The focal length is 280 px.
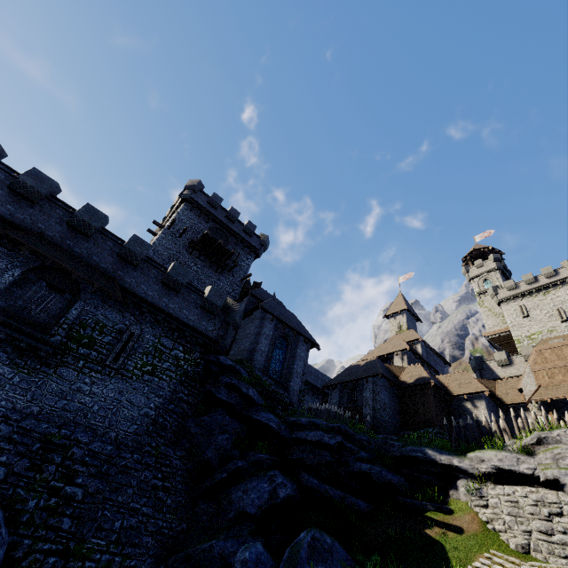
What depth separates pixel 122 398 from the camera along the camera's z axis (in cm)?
1502

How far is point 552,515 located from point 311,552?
34.2 ft

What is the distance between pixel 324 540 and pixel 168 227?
26.0 m

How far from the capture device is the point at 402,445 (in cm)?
1727

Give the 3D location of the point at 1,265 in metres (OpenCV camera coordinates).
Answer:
(-13.90, -0.89, 13.97)

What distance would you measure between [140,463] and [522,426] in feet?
70.8

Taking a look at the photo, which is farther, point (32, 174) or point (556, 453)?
point (32, 174)

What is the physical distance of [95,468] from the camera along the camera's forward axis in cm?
1285

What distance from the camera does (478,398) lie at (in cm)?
2422

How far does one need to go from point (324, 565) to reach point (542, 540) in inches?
360

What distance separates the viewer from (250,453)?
640 inches

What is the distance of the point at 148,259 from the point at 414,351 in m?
30.8

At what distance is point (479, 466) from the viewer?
14.8 m

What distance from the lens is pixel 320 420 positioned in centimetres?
1811

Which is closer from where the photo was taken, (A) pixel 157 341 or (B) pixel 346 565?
(B) pixel 346 565

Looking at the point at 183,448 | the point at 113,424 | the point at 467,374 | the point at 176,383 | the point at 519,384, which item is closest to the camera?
the point at 113,424

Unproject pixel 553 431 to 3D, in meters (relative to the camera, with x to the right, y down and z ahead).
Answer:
(13.20, 7.24, 13.91)

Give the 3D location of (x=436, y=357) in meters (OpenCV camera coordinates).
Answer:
(19.71, 9.48, 36.78)

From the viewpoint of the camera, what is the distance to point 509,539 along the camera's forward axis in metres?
12.3

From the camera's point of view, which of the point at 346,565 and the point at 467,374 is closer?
the point at 346,565

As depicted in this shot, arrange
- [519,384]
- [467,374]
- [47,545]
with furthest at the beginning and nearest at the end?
[467,374] > [519,384] > [47,545]

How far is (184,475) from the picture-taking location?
14.9 m

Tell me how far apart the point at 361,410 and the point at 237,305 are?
14.5 m
